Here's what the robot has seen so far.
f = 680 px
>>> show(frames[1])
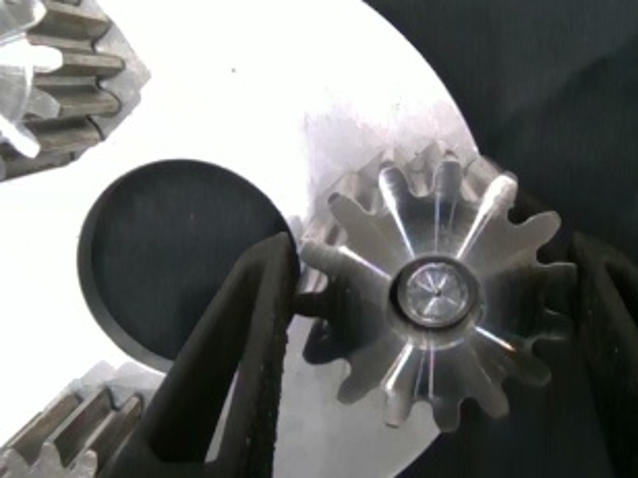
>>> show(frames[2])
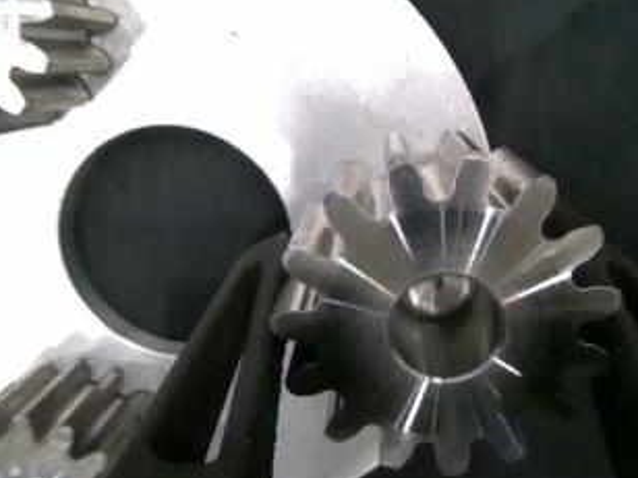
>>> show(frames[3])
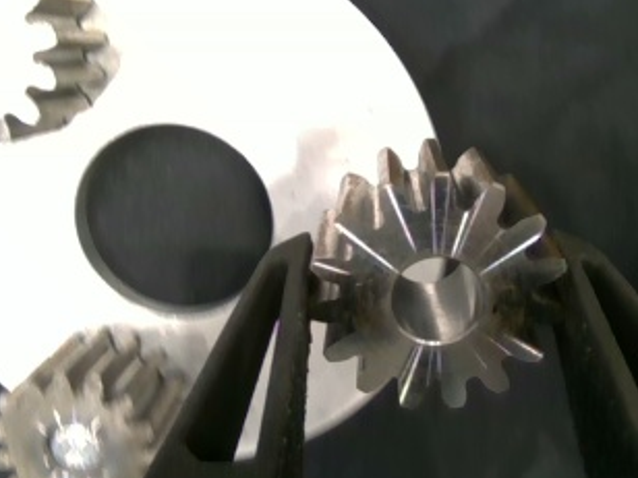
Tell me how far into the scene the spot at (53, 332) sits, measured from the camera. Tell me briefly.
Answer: About 18.4 centimeters.
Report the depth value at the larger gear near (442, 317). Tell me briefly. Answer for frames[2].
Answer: Roughly 10.0 centimeters.
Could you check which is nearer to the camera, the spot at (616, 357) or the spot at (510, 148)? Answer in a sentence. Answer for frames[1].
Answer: The nearer one is the spot at (616, 357).
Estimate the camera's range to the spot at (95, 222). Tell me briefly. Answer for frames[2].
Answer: Looks like 15.1 centimeters.
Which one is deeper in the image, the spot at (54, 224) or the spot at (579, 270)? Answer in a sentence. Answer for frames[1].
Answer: The spot at (54, 224) is farther.
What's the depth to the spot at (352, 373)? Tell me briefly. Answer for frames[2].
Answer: 9.4 centimeters, roughly.
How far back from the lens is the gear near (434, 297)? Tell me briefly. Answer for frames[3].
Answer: 10.7 centimeters from the camera.
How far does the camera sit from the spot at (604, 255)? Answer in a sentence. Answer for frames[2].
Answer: It's roughly 10.7 centimeters from the lens.
